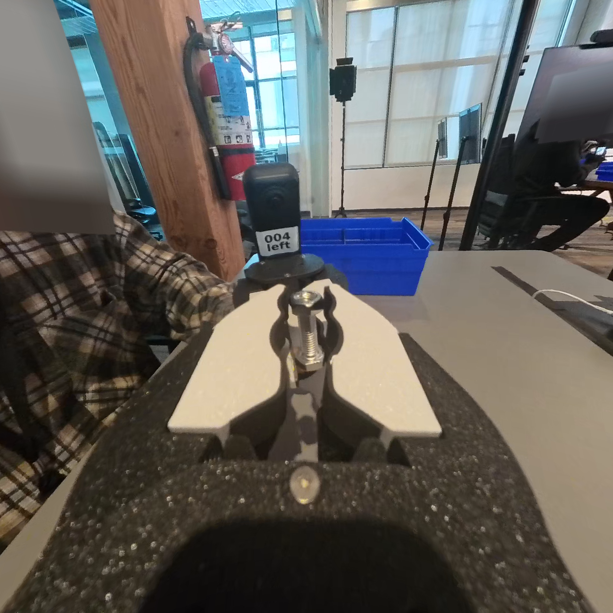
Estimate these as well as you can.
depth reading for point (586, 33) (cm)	326.4
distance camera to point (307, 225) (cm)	62.7
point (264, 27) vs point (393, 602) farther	point (264, 27)
